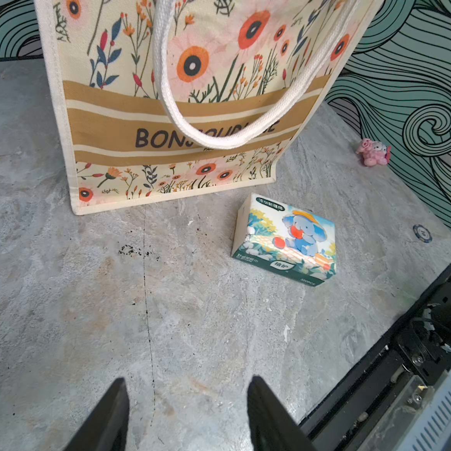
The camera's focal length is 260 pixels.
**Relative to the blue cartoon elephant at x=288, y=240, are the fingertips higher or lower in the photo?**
In the photo, the fingertips appear lower than the blue cartoon elephant at x=288, y=240.

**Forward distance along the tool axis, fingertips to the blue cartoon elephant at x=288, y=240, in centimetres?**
The forward offset of the blue cartoon elephant at x=288, y=240 from the gripper's fingertips along the approach axis is 26.4 cm.

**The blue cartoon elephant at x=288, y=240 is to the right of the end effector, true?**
Yes

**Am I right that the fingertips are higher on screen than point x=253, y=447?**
Yes.

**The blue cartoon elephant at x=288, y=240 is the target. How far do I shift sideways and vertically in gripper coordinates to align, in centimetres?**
The alignment correction needed for the blue cartoon elephant at x=288, y=240 in the gripper's frame is 14.2 cm to the right and 8.3 cm down.

